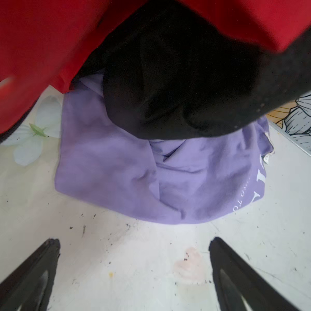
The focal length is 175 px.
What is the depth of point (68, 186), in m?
0.20
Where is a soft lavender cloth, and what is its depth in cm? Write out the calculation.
Position in the image: (128, 175)
Opposite edges: (60, 131), (265, 184)
Size in the image = sqrt((265 - 60)^2 + (184 - 131)^2) = 212 px
Actual size: about 28.4 cm
Depth = focal length * actual size / size in the image = 175 * 28.4 / 212 = 23.4 cm
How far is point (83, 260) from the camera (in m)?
0.18
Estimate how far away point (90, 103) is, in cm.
25.8
